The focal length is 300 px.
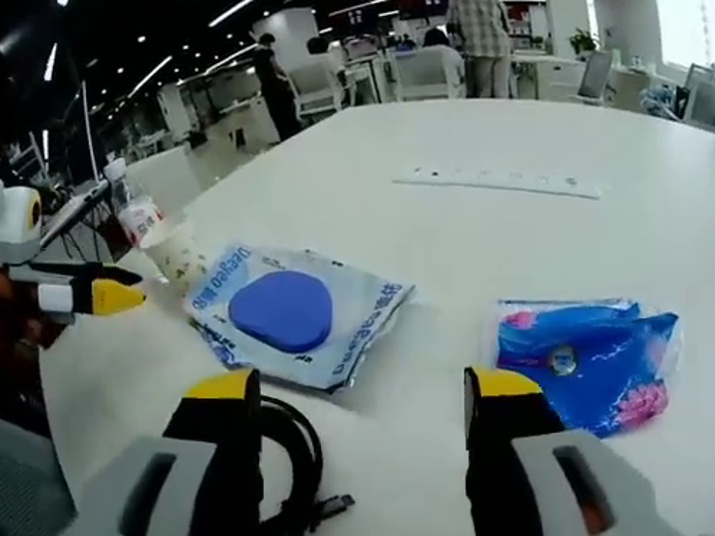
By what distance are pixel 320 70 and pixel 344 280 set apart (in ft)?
9.11

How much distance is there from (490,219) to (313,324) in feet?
0.69

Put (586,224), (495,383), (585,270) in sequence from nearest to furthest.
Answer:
(495,383) → (585,270) → (586,224)

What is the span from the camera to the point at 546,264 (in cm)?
22.8

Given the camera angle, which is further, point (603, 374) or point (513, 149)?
point (513, 149)

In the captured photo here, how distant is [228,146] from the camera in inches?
177.80

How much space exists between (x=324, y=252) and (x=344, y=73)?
2938 millimetres

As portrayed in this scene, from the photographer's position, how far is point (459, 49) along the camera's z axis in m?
1.81

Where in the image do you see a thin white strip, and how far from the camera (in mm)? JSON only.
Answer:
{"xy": [499, 182], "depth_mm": 348}

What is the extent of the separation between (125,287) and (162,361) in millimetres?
86

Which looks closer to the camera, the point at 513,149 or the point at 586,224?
the point at 586,224

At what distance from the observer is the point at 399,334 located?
21.7 cm

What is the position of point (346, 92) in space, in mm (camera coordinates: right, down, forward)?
(-117, -1722, 2636)

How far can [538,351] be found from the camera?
0.14 metres

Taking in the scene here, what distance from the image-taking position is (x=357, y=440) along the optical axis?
0.529ft

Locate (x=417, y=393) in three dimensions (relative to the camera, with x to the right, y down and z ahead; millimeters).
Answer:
(37, 79, 178)

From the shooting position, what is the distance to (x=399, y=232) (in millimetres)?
316

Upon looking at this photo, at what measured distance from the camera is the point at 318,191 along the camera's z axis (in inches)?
17.58
